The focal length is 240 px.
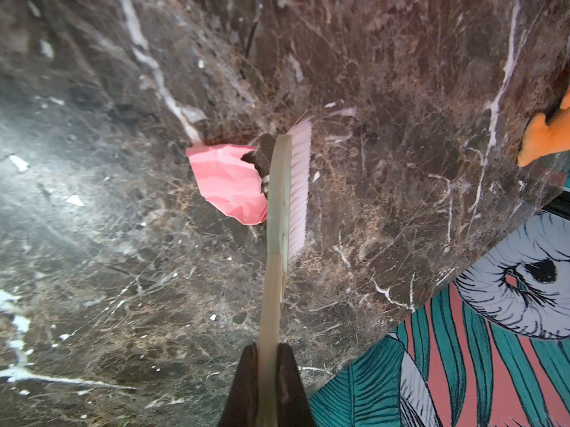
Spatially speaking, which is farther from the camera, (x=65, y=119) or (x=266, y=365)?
(x=65, y=119)

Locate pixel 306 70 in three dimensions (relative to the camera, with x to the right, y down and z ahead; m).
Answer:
(0.013, -0.084, 0.156)

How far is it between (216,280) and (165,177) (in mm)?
98

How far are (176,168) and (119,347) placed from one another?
0.163 metres

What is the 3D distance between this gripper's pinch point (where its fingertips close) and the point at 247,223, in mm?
110

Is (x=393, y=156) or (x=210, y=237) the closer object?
(x=210, y=237)

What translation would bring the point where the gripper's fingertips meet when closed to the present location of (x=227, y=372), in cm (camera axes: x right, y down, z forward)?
(-6.2, 12.8, 19.0)

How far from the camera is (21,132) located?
107 millimetres

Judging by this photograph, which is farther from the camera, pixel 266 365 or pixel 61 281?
pixel 61 281

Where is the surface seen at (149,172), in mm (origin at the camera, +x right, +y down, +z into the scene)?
(-83, -23, 141)

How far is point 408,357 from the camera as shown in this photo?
0.462 metres

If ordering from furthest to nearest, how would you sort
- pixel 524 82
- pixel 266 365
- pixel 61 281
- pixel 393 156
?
pixel 524 82
pixel 393 156
pixel 61 281
pixel 266 365

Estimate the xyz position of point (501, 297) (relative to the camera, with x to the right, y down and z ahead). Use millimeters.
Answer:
(375, 138, 451)

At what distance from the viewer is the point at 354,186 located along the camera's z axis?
0.223 m

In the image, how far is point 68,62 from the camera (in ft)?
0.342

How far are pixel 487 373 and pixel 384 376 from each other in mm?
155

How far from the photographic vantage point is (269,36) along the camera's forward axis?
0.452 feet

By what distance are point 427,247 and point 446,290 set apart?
8.82 inches

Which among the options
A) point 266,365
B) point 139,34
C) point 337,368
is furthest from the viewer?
point 337,368

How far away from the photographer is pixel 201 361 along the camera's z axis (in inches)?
9.87

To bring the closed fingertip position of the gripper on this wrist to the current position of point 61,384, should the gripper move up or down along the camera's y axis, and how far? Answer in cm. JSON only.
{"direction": "down", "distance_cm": 8.4}

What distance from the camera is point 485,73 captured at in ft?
0.739

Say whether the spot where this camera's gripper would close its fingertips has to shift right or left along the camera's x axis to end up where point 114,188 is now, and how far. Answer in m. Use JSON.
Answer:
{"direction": "left", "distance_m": 0.093}

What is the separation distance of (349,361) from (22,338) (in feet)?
1.424

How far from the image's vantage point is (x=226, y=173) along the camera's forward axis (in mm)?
162

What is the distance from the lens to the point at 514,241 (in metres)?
0.491

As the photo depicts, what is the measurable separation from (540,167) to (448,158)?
19.7 cm
